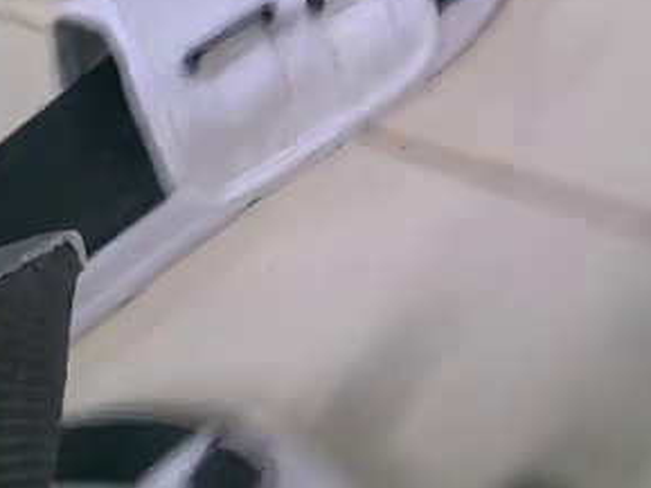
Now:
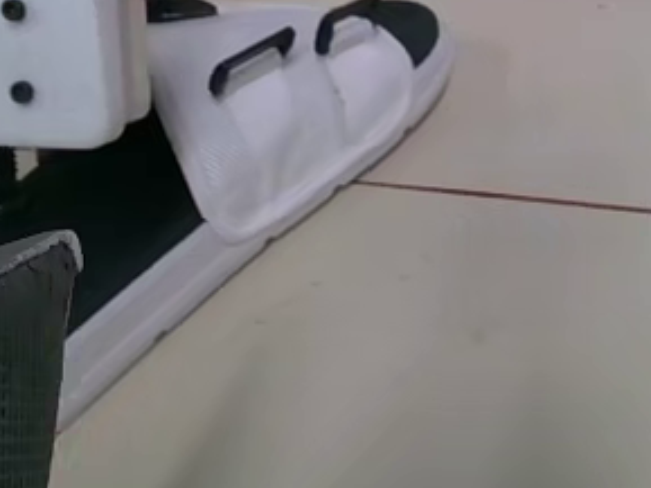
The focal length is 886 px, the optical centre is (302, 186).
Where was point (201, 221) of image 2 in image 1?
[173, 181]
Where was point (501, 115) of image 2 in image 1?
[535, 59]
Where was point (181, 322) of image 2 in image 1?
[132, 291]
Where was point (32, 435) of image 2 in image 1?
on the gripper
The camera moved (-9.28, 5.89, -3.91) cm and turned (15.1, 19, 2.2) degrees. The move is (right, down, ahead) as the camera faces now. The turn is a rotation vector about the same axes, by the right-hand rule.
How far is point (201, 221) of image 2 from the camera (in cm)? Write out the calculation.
Same point in image 1: (173, 181)
Lens distortion: small
Corrected for the turn = (173, 181) rotated by (-15.1, -19, -2.2) degrees = (-164, 448)
Shift in x = -164 − 201 = -365 px
Pixels from centre = -164 − 302 = -466 px
Depth = (focal length × move right − pixels from centre × move ahead) ÷ shift = (886 × (-9.28) − (-466) × (-3.91)) ÷ (-365) = (-8222.08 − 1822.06) ÷ (-365) = -10044.14 ÷ (-365) = 27.5 cm
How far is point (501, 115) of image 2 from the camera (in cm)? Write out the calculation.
Same point in image 1: (535, 59)
Lens distortion: small
Corrected for the turn = (535, 59) rotated by (-15.1, -19, -2.2) degrees = (234, 293)
Shift in x = 234 − 501 = -267 px
Pixels from centre = 234 − 302 = -68 px
Depth = (focal length × move right − pixels from centre × move ahead) ÷ shift = (886 × (-9.28) − (-68) × (-3.91)) ÷ (-267) = (-8222.08 − 265.88) ÷ (-267) = -8487.96 ÷ (-267) = 31.8 cm
